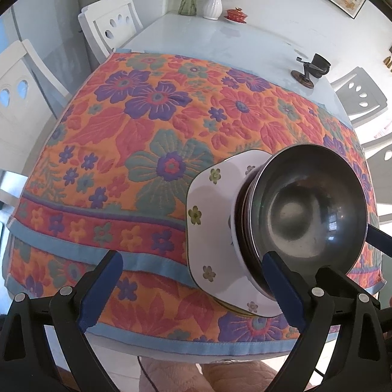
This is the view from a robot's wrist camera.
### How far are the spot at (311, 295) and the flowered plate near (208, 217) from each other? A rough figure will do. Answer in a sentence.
As the crow flies, the spot at (311, 295) to the flowered plate near (208, 217) is 14 centimeters.

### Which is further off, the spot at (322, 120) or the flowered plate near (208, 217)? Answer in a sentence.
Depth comparison of the spot at (322, 120) and the flowered plate near (208, 217): the farther is the spot at (322, 120).

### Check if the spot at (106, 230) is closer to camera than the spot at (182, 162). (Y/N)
Y.

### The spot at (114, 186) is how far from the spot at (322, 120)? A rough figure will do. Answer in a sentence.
The distance separating the spot at (322, 120) and the spot at (114, 186) is roughly 48 centimeters.

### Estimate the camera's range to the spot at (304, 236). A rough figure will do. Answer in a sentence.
The spot at (304, 236) appears at a camera distance of 15 centimeters.

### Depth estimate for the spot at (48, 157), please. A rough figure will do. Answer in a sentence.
The spot at (48, 157) has a depth from the camera of 22 centimeters.

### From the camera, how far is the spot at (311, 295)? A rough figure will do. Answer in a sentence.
The range from the camera to the spot at (311, 295) is 6 centimeters.

